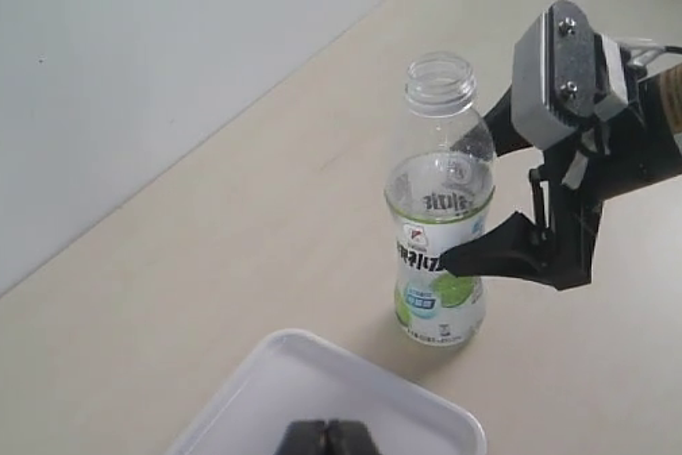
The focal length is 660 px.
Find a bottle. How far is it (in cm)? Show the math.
Location: (440, 181)
Opposite edges: (386, 199), (490, 199)
Span in the image = 490 - 386 = 104 px
Physical span: about 6.3 cm
Depth = focal length * physical span / span in the image = 660 * 6.3 / 104 = 40.0 cm
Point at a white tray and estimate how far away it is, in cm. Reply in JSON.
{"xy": [296, 377], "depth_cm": 51.7}
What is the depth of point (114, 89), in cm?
60.2
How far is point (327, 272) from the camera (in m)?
0.582
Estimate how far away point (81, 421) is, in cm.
51.7
